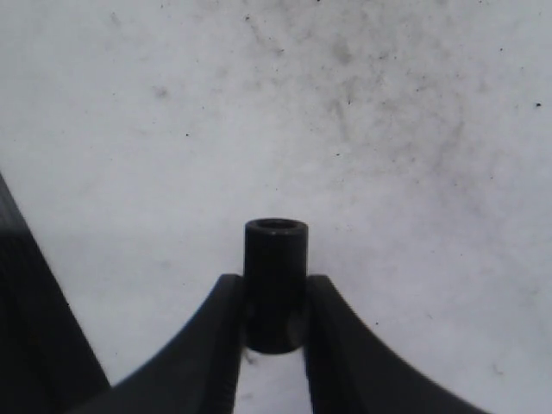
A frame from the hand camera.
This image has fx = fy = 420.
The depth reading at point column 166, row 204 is 30cm.
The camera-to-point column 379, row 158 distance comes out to 31cm.
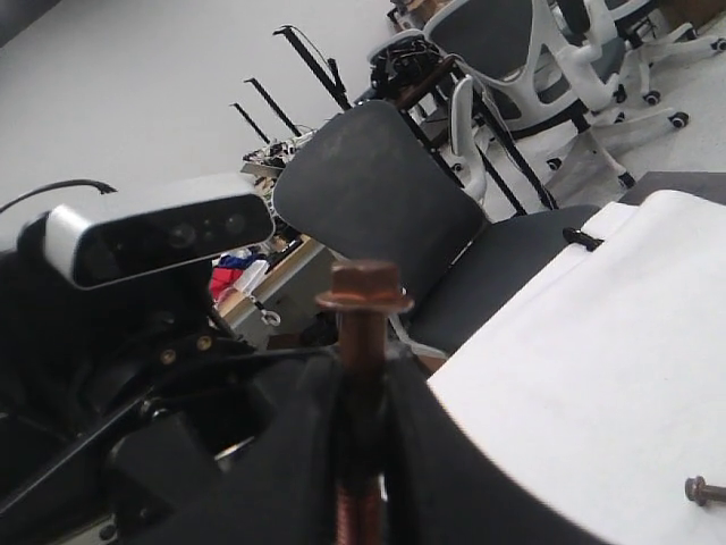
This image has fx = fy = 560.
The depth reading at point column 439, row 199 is 169cm.
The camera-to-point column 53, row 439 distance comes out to 22cm.
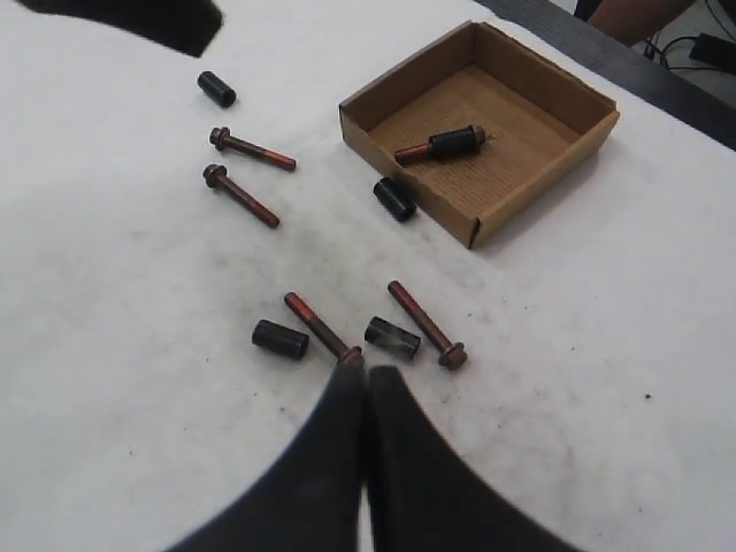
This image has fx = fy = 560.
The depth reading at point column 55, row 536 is 32cm.
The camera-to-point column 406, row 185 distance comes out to 42cm.
